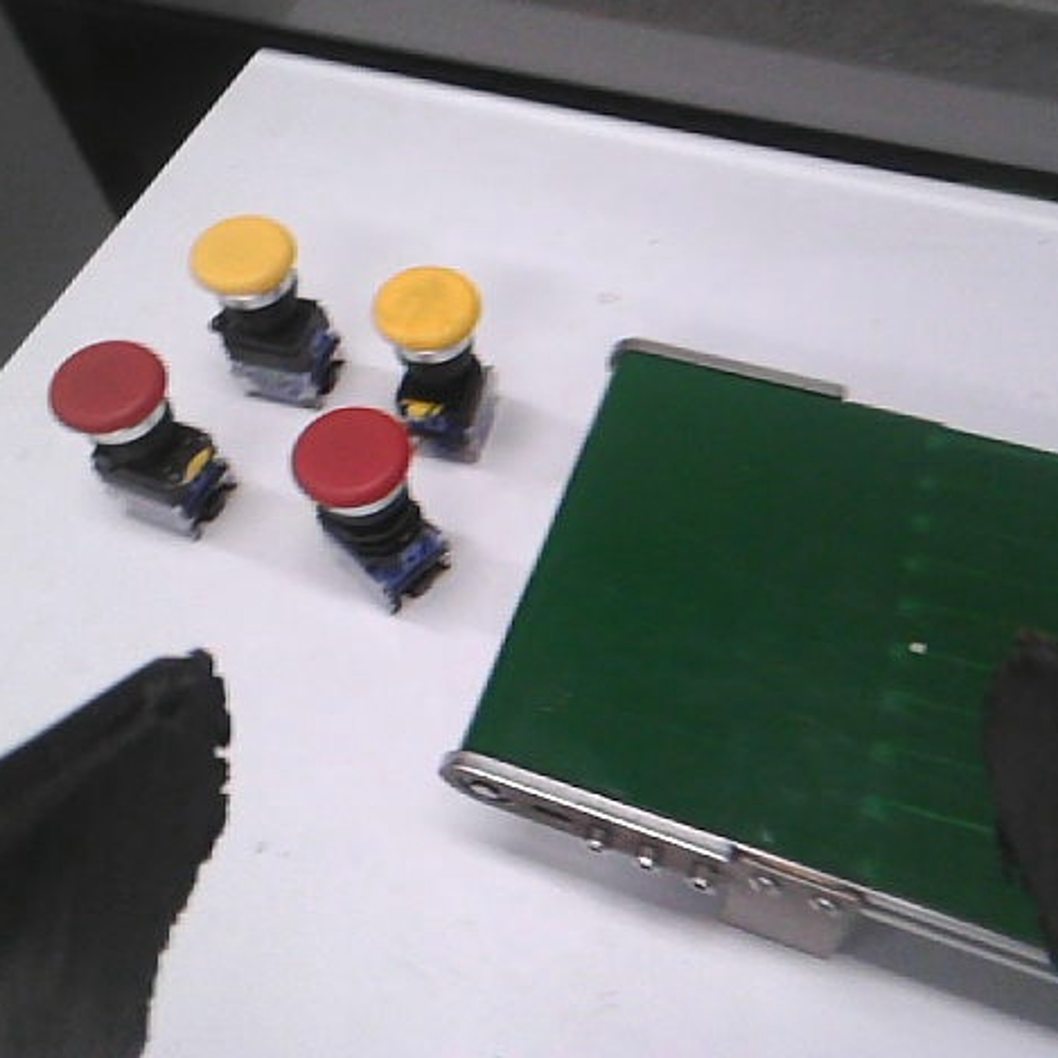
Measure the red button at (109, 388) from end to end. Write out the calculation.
Physical span ≈ 3.7 cm
Opposite edges: (50, 388), (165, 388)
Span in pixels = 165 - 50 = 115 px
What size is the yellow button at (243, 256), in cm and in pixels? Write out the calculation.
Physical span ≈ 3.8 cm
Opposite edges: (190, 256), (296, 256)
Span in pixels = 296 - 190 = 106 px
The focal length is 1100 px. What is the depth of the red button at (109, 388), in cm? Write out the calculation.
Distance = focal length × physical span / span in pixels = 1100 × 3.7 / 115 = 35.4 cm
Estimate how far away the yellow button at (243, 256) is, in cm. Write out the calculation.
Distance = focal length × physical span / span in pixels = 1100 × 3.8 / 106 = 39.4 cm
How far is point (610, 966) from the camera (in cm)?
33.4
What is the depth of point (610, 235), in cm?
50.4
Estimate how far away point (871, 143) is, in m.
0.525
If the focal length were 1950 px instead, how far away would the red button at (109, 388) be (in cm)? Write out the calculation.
Distance = focal length × physical span / span in pixels = 1950 × 3.7 / 115 = 62.7 cm
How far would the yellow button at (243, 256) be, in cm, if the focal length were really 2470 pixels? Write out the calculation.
Distance = focal length × physical span / span in pixels = 2470 × 3.8 / 106 = 88.5 cm
